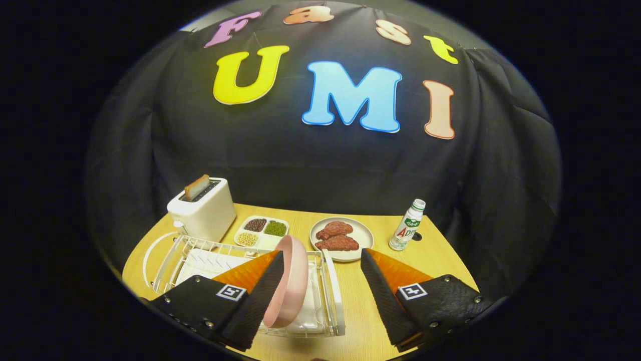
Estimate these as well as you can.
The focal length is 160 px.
When you look at this picture and think about how far things are from the camera, which would you say is nearer, the white toaster at pixel (203, 210) or the small white bottle at pixel (406, 225)?
[a] the small white bottle [b] the white toaster
b

Does the point at (301, 226) fall at a range of less than 70 cm from the camera?
[a] No [b] Yes
b

If I'm looking through this camera, how far away is the point at (442, 173)?
[a] 40.3 cm [b] 58.0 cm [c] 83.5 cm
b

